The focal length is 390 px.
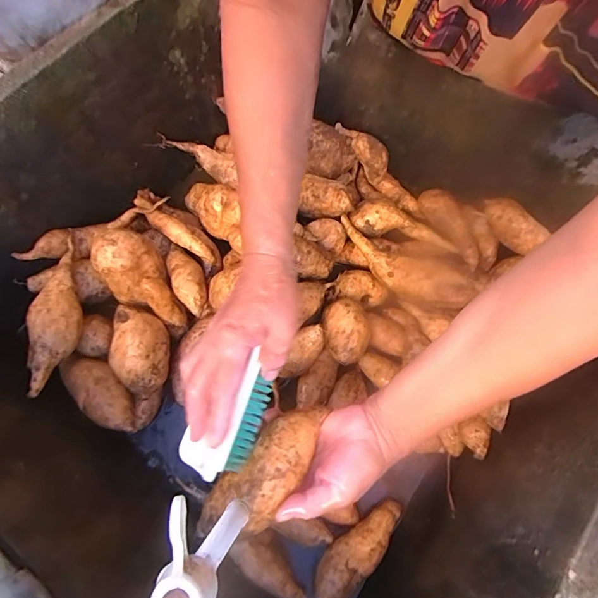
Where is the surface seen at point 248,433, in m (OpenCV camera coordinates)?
(-0.043, 0.115, 0.334)

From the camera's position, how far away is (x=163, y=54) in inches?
18.68

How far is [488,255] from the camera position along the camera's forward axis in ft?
1.599

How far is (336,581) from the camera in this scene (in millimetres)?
375

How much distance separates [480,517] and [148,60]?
589 mm

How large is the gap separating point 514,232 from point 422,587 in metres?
0.383

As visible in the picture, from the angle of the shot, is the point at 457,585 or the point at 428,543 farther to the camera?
the point at 428,543

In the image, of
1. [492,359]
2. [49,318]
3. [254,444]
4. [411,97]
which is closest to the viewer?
[492,359]

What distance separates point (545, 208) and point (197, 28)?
1.574 ft

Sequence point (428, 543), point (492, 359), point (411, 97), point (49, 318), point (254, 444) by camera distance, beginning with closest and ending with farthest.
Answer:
point (492, 359) → point (254, 444) → point (428, 543) → point (49, 318) → point (411, 97)

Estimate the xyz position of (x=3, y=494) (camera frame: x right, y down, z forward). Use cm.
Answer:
(-21.0, 13.8, 27.9)

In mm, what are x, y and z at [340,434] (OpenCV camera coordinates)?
(36, 118, 341)

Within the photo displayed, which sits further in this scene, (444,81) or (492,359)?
(444,81)

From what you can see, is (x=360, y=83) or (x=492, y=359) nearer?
(x=492, y=359)

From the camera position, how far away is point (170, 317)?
0.456 m

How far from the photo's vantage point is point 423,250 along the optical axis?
51.6cm

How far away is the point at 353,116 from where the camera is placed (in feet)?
1.784

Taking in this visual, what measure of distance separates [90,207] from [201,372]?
1.037 feet

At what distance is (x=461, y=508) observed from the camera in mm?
363

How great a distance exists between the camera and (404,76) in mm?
473

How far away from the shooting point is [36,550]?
0.849 feet

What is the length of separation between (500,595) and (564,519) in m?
0.069

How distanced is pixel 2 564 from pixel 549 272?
38.4 cm
